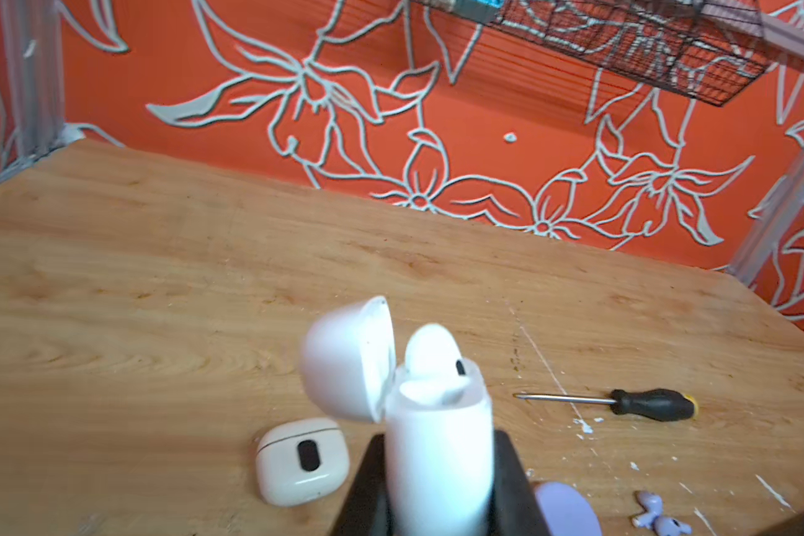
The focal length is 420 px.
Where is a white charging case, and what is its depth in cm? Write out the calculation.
Pixel: (303, 464)
Edge pixels: (257, 471), (347, 453)
Apparent span = sqrt((347 - 257)^2 + (471 - 453)^2) = 92 px
Real span ≈ 5.2 cm
Distance = focal length * real span / apparent span = 420 * 5.2 / 92 = 23.7 cm
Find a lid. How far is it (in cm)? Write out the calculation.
Pixel: (348, 348)
Edge pixels: (303, 351), (395, 361)
Apparent span = sqrt((395 - 303)^2 + (361 - 351)^2) = 93 px
Real span ≈ 1.9 cm
Distance = focal length * real span / apparent span = 420 * 1.9 / 93 = 8.6 cm
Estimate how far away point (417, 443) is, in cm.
7.2
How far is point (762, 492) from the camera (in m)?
0.366
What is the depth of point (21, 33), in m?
0.480
